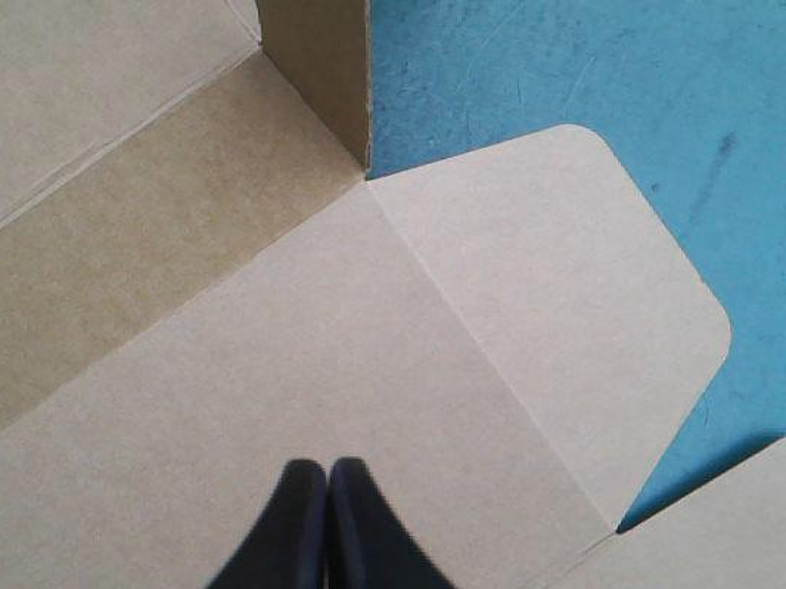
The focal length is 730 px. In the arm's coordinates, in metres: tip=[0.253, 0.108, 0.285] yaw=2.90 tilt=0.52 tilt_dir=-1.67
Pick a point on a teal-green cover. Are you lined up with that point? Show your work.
Teal-green cover: at (550, 74)
Spot straight below the gripper: (348, 464)
Error right in the picture ≈ 0.091 m
Error up in the picture ≈ 0.181 m
Picture right, in the arm's axes = (cos(yaw), sin(yaw)) = (cos(2.90), sin(2.90)) = (-0.971, 0.239)
Picture up, in the arm's axes = (-sin(yaw), cos(yaw)) = (-0.239, -0.971)
Move = error right * picture right + error up * picture up = 0.091 * (-0.971, 0.239) + 0.181 * (-0.239, -0.971) = (-0.132, -0.154) m
Target = tip + move = (0.253, 0.108) + (-0.132, -0.154) = (0.121, -0.046) m
Length of the move = sqrt((-0.132)^2 + (-0.154)^2) = 0.203 m
Lined up (within 0.02 m)? 0.203 >= 0.02, so no
